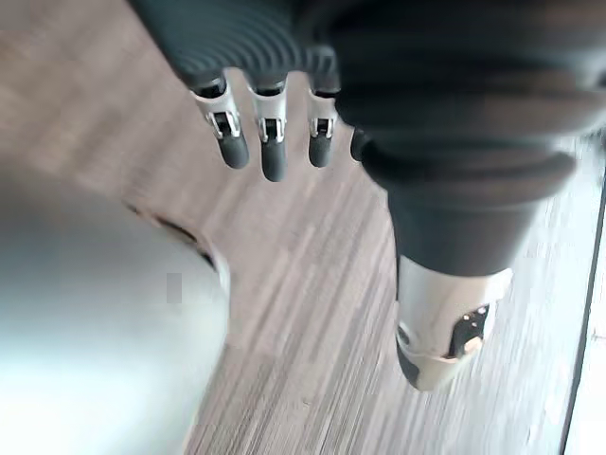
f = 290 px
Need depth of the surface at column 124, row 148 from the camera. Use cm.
Approximately 51.2 cm.
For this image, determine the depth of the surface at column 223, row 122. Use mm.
Roughly 167 mm.
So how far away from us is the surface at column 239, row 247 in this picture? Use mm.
653 mm from the camera.
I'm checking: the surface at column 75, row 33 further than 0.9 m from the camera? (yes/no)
no
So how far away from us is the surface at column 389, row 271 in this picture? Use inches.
That's 39.8 in.
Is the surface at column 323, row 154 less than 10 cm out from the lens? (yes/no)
no
